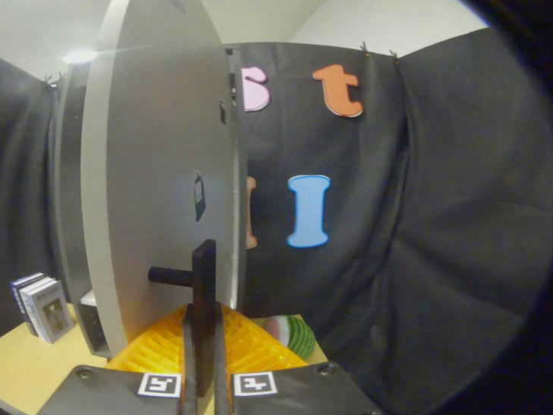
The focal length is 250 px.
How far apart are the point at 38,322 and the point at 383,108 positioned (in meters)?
1.493

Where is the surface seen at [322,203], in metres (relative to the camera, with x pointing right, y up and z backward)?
(0.172, 0.017, -0.904)

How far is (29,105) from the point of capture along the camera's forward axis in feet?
2.004

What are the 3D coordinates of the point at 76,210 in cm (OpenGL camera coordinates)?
(-42.0, -0.6, -40.4)

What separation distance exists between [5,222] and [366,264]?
1.517m

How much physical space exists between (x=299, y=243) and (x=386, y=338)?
0.687 metres

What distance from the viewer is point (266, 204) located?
911mm

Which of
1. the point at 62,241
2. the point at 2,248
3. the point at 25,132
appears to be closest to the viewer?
the point at 62,241

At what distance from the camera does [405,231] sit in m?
0.887

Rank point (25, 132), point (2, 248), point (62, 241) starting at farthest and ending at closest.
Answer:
point (25, 132) > point (2, 248) > point (62, 241)

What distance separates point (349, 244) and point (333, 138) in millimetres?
444

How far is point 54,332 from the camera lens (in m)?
0.461

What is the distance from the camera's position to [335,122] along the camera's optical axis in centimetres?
86.1

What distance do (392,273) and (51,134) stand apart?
1697 millimetres

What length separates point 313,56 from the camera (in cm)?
82.2

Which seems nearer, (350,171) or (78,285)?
(78,285)

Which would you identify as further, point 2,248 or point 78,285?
point 2,248

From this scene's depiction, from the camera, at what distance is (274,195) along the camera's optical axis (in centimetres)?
90.5

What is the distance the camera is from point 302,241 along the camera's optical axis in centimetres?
92.9

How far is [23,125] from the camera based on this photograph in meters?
0.600

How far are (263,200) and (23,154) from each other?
1.092 metres

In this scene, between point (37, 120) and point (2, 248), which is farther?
point (37, 120)

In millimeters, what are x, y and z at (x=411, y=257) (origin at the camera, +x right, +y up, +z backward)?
(542, -210, -852)
